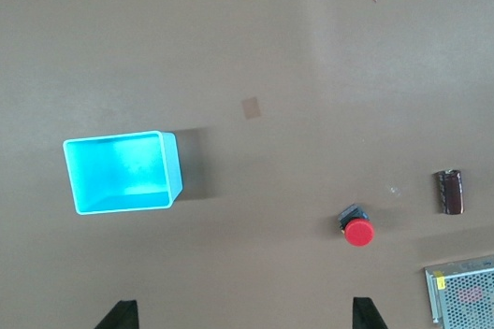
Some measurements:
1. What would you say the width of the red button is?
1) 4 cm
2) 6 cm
1
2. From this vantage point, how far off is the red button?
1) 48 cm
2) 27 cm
1
